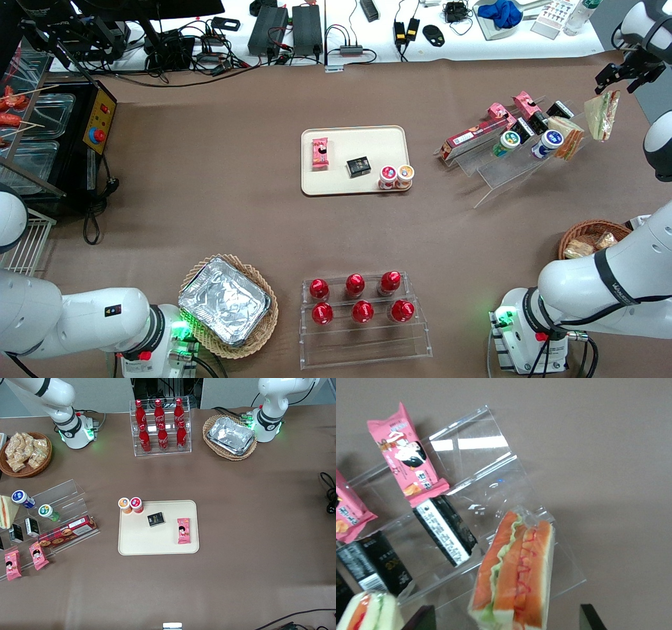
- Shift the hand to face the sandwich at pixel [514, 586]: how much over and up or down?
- Right by 2 millimetres, up by 9 millimetres.
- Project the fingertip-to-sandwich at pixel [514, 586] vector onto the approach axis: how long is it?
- 10 millimetres.
